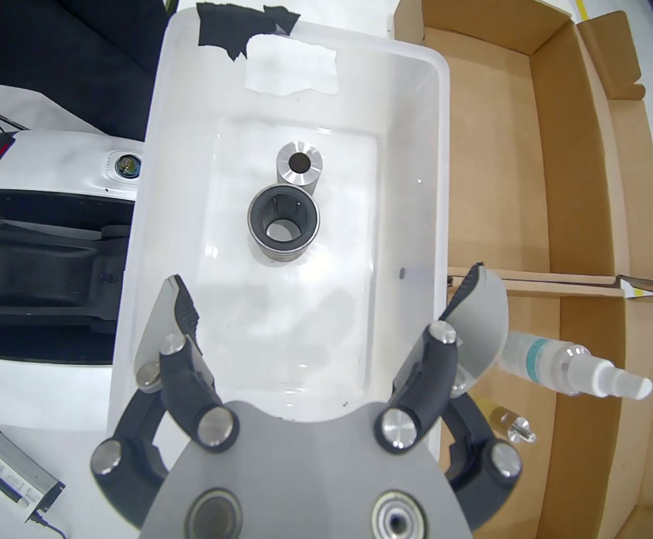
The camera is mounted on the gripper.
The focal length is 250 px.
Let me know the depth of the spot at [242, 43]. (in cm)
Somewhere near 16.8 cm.
Check if the spot at [560, 223] is closer to camera than the spot at [71, 274].
Yep
Compare the spot at [548, 241] with the spot at [260, 426]: which one is closer to the camera?
The spot at [260, 426], it seems.
Estimate depth: the spot at [128, 221]. (in cm)
Somewhere near 50.7 cm.
what depth is the spot at [374, 328] at
(in cm)
The camera is 24.6 cm from the spot at [374, 328].
